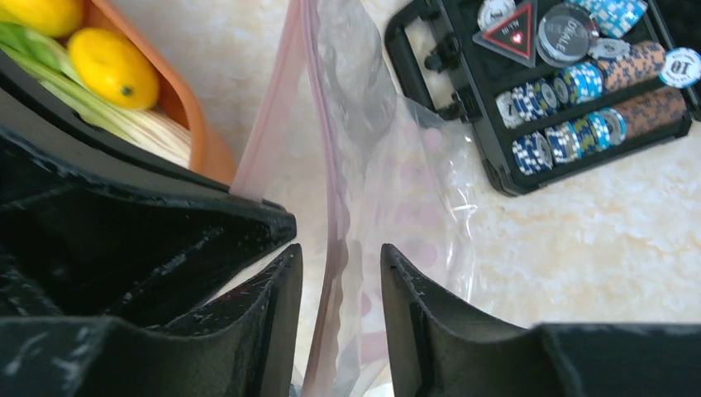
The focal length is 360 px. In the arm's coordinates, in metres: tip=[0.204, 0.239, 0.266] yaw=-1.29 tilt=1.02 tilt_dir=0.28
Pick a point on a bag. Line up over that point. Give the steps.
Bag: pixel (380, 174)
Going straight down, the gripper lands at: (343, 253)
Error right in the image: about 0.039 m
Error up in the image: about 0.085 m
Image right, in the arm's axes = (cos(yaw), sin(yaw)) = (cos(-1.29), sin(-1.29)) = (0.277, -0.961)
Image up, in the arm's axes = (-sin(yaw), cos(yaw)) = (0.961, 0.277)
Move = error right * image right + error up * image up = 0.039 * (0.277, -0.961) + 0.085 * (0.961, 0.277) = (0.092, -0.014) m
New position = tip + move = (0.204, 0.239) + (0.092, -0.014) = (0.296, 0.225) m
Distance to move = sqrt(0.092^2 + (-0.014)^2) = 0.093 m
Already lined up (within 0.02 m)? 0.093 >= 0.02, so no
